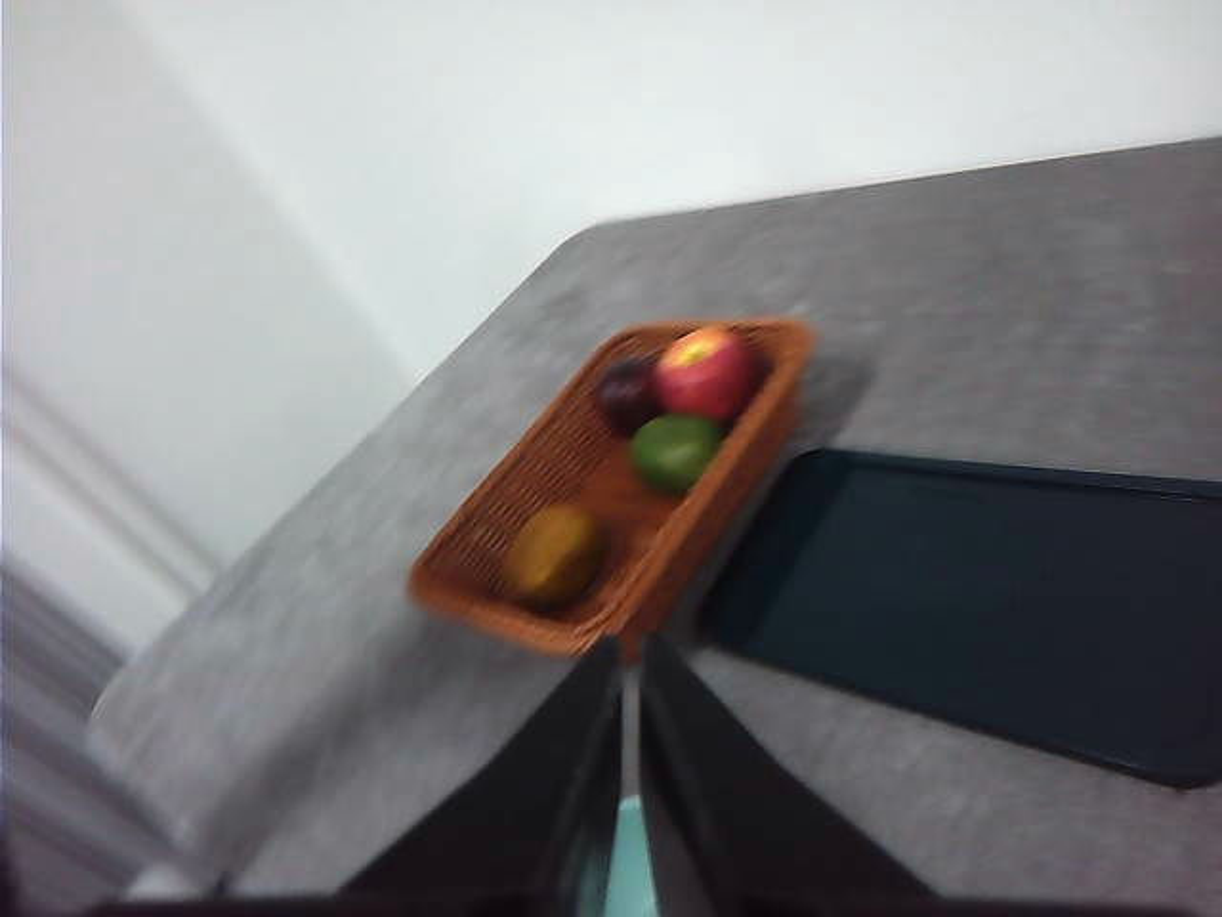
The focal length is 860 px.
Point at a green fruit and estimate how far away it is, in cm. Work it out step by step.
Position in the image: (676, 444)
Edge pixels: (653, 486), (689, 415)
Apparent size = sqrt((689 - 653)**2 + (486 - 415)**2) = 80 px
Actual size ~ 5.4 cm
Distance from the camera = focal length * actual size / apparent size = 860 * 5.4 / 80 = 58.0 cm
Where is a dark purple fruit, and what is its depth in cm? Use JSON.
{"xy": [625, 396], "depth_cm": 61.5}
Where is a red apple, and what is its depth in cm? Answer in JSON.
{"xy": [707, 373], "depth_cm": 57.6}
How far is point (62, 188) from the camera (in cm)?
123.8
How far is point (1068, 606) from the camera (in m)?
0.414
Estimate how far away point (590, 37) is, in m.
0.885
